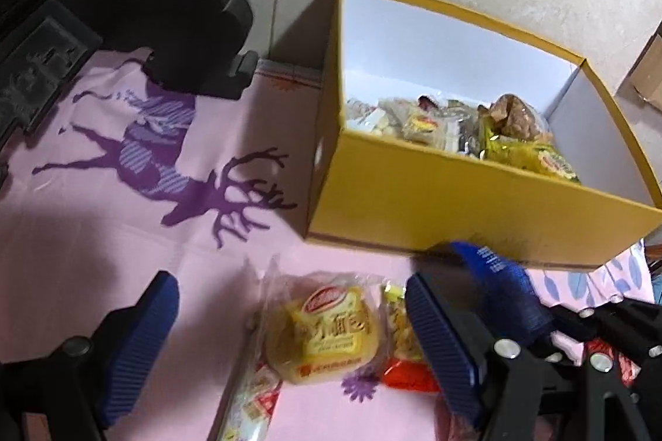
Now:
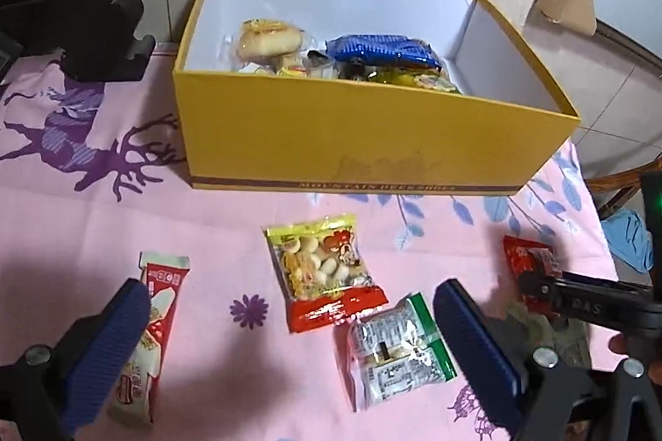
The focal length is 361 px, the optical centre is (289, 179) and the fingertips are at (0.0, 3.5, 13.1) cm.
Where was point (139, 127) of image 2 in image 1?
[239, 158]
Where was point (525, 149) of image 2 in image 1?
[615, 235]
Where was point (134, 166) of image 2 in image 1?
[236, 207]
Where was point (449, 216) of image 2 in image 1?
[540, 290]
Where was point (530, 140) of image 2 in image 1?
[622, 228]
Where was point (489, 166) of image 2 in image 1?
[586, 249]
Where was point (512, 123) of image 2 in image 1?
[612, 213]
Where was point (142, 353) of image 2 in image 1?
[249, 425]
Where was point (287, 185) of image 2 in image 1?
[402, 249]
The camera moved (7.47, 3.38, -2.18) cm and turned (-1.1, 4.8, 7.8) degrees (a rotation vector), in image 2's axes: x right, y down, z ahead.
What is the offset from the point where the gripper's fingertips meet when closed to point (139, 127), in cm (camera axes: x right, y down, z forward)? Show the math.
In image 1: (239, 158)
Lens distortion: too large to triangulate
Depth by eye ≈ 32.6 cm
Right of the camera ≈ -14.6 cm
Down from the camera ≈ -5.0 cm
From the fingertips = (right, down, depth) − fingertips = (-14.6, -5.0, 32.6) − (0.0, 3.5, 13.1) = (-14.6, -8.5, 19.5) cm
Between the fingers? no
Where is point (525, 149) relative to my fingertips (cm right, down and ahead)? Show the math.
In image 1: (615, 235)
Lens distortion: too large to triangulate
Depth by eye ≈ 26.1 cm
Right of the camera ≈ 20.2 cm
Down from the camera ≈ -2.5 cm
From the fingertips = (right, down, depth) − fingertips = (20.2, -2.5, 26.1) − (0.0, 3.5, 13.1) = (20.2, -6.0, 13.0) cm
Between the fingers? no
